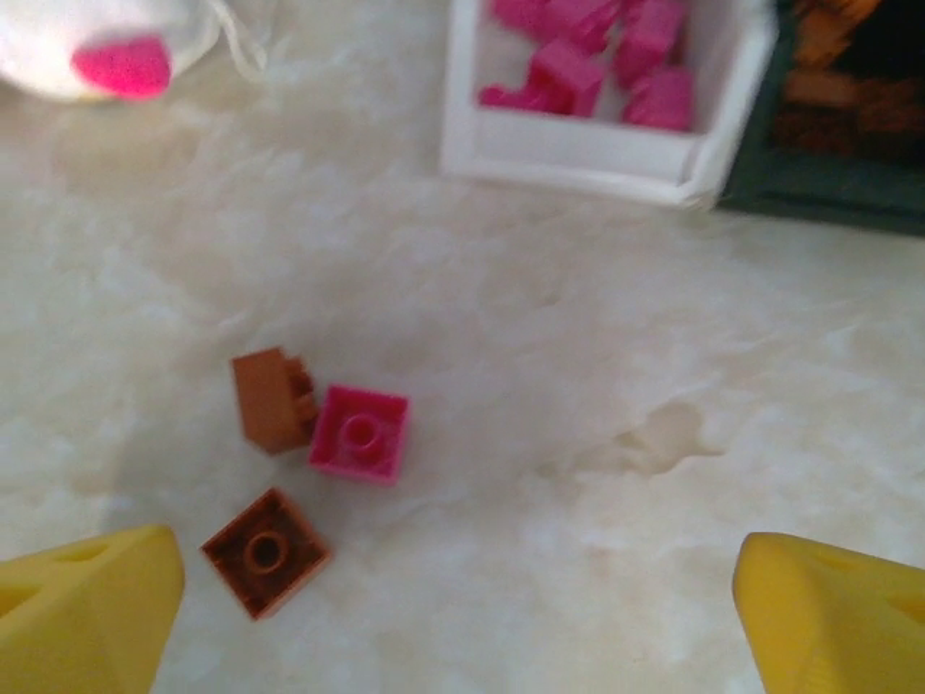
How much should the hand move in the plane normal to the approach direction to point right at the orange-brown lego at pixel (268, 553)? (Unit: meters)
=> In gripper coordinates, pointing the fingers straight at the orange-brown lego at pixel (268, 553) calls for a shift of 0.067 meters left and 0.080 meters down.
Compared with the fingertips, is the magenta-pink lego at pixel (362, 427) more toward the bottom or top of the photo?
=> The magenta-pink lego at pixel (362, 427) is nearer the top of the photo than the fingertips.
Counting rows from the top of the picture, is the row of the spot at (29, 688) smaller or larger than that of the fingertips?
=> The row number is larger for the spot at (29, 688).
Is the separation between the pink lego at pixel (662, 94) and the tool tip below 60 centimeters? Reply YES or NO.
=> YES
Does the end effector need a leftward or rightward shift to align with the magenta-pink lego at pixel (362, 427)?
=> Should be left.
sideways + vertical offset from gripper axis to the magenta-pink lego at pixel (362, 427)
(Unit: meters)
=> It's 0.036 meters left and 0.047 meters down in the gripper's frame.
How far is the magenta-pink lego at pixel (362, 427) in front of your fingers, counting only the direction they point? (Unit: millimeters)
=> Looks like 110 millimeters.
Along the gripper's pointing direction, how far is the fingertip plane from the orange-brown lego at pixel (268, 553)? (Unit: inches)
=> Estimated 3.1 inches.
